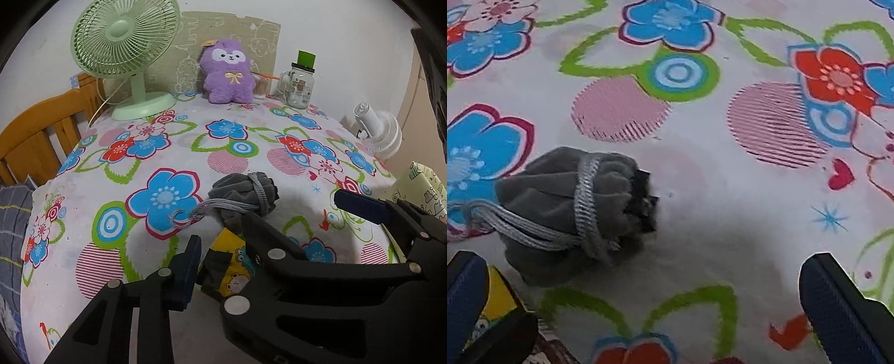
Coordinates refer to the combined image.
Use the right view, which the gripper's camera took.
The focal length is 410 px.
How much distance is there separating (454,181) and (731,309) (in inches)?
5.74

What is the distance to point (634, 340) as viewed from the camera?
0.474ft

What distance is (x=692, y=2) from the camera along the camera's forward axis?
29.0 cm

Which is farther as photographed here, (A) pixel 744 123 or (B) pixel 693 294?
(A) pixel 744 123

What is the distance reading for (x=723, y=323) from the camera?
148 mm

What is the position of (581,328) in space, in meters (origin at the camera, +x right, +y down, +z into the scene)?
(-0.033, 0.056, 0.147)

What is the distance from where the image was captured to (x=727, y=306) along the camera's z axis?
0.153m

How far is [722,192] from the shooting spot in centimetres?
18.6

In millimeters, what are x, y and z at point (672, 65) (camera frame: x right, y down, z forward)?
(1, -70, 244)

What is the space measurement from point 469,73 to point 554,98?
0.241ft

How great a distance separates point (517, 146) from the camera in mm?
204

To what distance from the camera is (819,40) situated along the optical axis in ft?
0.858

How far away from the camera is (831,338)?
0.095 m

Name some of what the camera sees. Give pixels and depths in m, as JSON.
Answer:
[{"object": "tabletop", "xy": [781, 20], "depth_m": 0.277}]

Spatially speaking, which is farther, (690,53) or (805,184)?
(690,53)

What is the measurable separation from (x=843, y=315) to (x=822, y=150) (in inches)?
4.90

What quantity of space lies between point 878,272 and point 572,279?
0.127m

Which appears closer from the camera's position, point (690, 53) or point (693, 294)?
point (693, 294)
